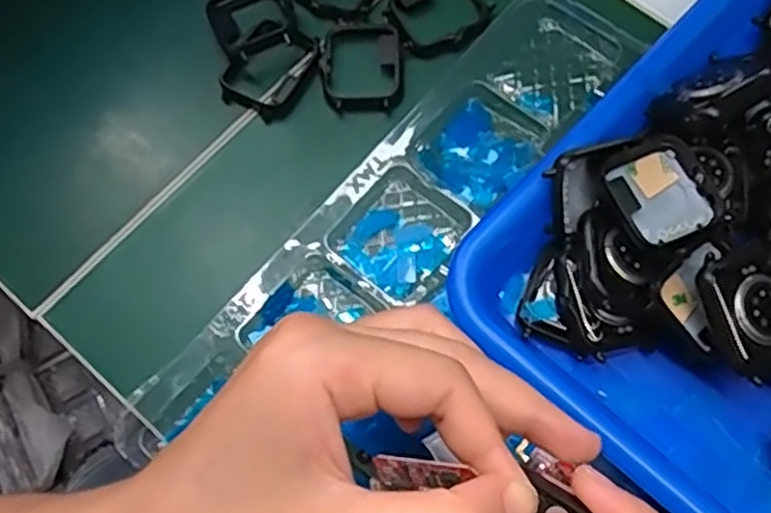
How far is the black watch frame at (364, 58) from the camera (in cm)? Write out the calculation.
Edges: (361, 24), (361, 113)
True size ≈ 4.1 cm
Size in pixels = 113 − 24 = 89 px
Focal length ≈ 720 px
Distance = focal length × true size ÷ size in pixels = 720 × 4.1 ÷ 89 = 33.2 cm
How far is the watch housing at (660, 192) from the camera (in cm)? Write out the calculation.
Edges: (634, 145), (689, 239)
True size ≈ 4.1 cm
Size in pixels = √((689 − 634)² + (239 − 145)²) = 109 px
Distance = focal length × true size ÷ size in pixels = 720 × 4.1 ÷ 109 = 27.1 cm
